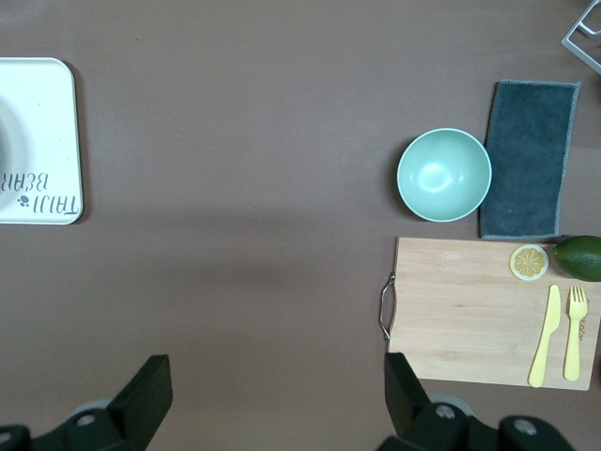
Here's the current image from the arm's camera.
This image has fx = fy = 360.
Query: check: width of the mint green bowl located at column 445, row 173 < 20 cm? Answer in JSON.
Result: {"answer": true}
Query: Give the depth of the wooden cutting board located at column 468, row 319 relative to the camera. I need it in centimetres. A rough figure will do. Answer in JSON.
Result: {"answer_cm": 58}
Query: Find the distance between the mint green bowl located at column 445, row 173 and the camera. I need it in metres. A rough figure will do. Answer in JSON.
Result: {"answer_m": 0.56}
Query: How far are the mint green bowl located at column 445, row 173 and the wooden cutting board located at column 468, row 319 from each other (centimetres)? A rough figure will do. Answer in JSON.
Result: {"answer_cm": 24}
